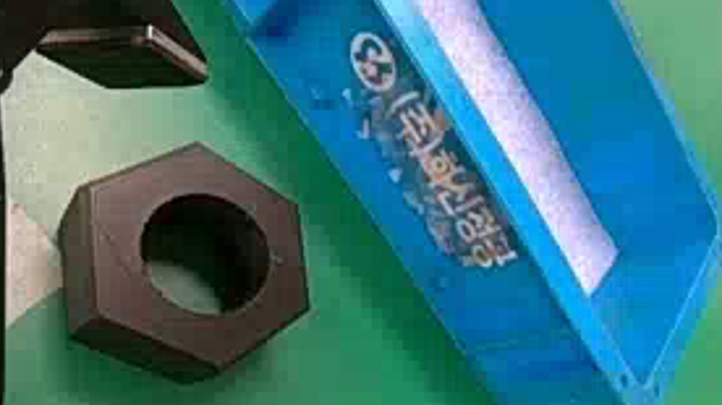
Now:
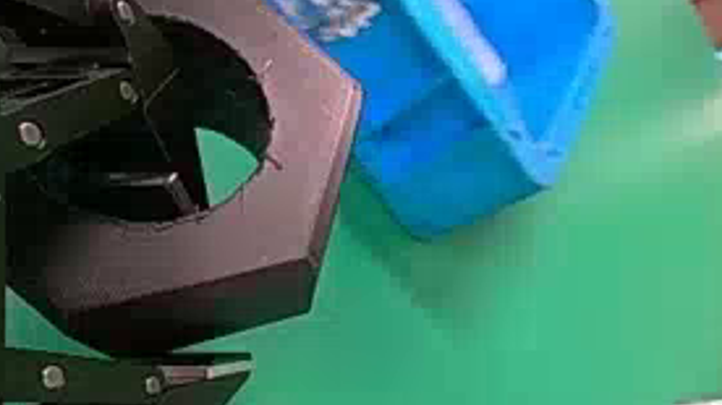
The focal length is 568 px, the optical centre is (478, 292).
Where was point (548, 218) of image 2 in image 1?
hidden
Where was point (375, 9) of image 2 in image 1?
[512, 255]
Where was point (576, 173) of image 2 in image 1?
hidden
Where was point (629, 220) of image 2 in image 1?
[719, 394]
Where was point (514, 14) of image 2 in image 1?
[632, 211]
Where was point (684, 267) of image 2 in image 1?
out of view
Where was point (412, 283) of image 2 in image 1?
out of view
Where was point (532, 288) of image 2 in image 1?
out of view
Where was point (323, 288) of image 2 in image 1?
out of view
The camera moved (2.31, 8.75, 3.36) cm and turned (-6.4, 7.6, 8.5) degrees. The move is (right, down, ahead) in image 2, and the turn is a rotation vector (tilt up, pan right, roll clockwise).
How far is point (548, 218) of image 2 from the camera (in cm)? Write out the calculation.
Same point in image 1: hidden, so can't triangulate
Estimated depth ≈ 50.4 cm
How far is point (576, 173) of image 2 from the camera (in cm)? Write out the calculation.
Same point in image 1: hidden, so can't triangulate
Estimated depth ≈ 56.4 cm
